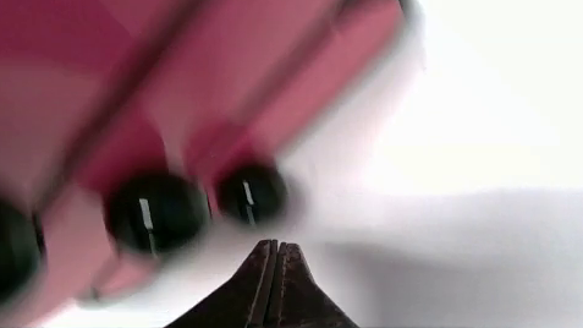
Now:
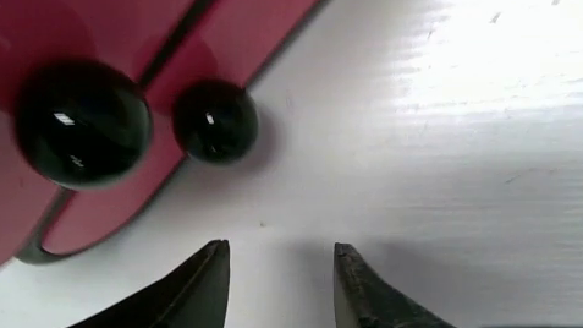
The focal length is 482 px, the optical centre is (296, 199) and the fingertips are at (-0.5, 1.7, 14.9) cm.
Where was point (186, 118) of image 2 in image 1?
[226, 186]
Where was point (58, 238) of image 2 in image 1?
[109, 288]
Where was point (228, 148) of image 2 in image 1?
[260, 211]
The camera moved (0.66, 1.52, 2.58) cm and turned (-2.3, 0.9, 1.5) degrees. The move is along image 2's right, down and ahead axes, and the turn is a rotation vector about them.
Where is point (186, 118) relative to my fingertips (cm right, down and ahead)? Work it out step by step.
In image 1: (226, 186)
Lens distortion: small
Without the rotation = (226, 186) rotated by (2.3, -0.9, -1.5) degrees = (218, 168)
Parallax in y = 168 − 118 = 50 px
Pixels from centre = 168 − 199 = -31 px
Depth = (focal length × move down − pixels from centre × move ahead) / parallax = (482 × 1.52 − (-31) × 2.58) / 50 = (732.64 − (-79.98)) / 50 = 812.62 / 50 = 16.3 cm
Right of the camera = (x − centre x) × depth / focal length = (186 − 296) × 16.3 / 482 = -3.7 cm
Down from the camera = (y − centre y) × depth / focal length = (118 − 199) × 16.3 / 482 = -2.7 cm
From the fingertips = (right, down, depth) − fingertips = (-3.7, -2.7, 16.3) − (-0.5, 1.7, 14.9) = (-3.2, -4.4, 1.4) cm
Would the fingertips close on that exact spot? no
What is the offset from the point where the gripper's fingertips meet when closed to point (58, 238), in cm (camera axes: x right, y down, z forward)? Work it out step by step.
In image 1: (109, 288)
Lens distortion: small
Without the rotation = (109, 288) rotated by (2.3, -0.9, -1.5) degrees = (104, 274)
Parallax in x = 104 − 58 = 46 px
Pixels from centre = 104 − 296 = -192 px
Depth = (focal length × move right − pixels from centre × move ahead) / parallax = (482 × 0.66 − (-192) × 2.58) / 46 = (318.12 − (-495.36)) / 46 = 813.48 / 46 = 17.7 cm
Right of the camera = (x − centre x) × depth / focal length = (58 − 296) × 17.7 / 482 = -8.7 cm
Down from the camera = (y − centre y) × depth / focal length = (238 − 199) × 17.7 / 482 = 1.4 cm
From the fingertips = (right, down, depth) − fingertips = (-8.7, 1.4, 17.7) − (-0.5, 1.7, 14.9) = (-8.2, -0.3, 2.8) cm
Would the fingertips close on that exact spot? no
